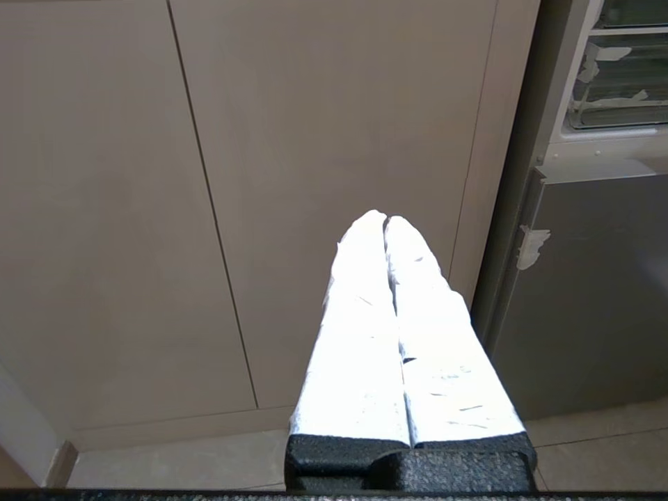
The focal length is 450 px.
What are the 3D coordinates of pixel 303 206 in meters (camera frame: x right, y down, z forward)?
(-0.048, -0.068, 0.707)

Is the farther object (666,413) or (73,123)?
(666,413)

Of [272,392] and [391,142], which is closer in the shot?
[391,142]

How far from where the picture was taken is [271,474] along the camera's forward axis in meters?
1.063

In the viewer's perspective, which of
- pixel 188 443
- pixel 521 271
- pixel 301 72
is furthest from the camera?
pixel 188 443

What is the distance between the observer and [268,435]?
3.697 feet

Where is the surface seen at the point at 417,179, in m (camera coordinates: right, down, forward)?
(0.130, -0.111, 0.707)

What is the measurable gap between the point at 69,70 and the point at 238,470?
913mm

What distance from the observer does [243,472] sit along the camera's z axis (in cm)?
107.3

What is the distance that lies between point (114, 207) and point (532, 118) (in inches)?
24.91

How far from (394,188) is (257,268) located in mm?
267

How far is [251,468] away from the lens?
1077mm

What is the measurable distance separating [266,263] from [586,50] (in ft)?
1.874

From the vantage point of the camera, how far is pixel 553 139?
688 millimetres

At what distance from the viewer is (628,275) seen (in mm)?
832

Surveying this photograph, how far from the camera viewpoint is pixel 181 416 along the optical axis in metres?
1.046

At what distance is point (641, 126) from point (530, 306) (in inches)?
13.94

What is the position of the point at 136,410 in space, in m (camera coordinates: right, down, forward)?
(-0.440, 0.357, 1.007)

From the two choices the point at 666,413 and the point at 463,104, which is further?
the point at 666,413

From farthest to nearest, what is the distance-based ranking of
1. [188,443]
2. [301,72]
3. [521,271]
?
1. [188,443]
2. [521,271]
3. [301,72]

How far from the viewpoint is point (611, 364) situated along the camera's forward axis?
103.9cm

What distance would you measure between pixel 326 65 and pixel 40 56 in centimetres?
33.5

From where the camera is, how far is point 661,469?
107.3cm
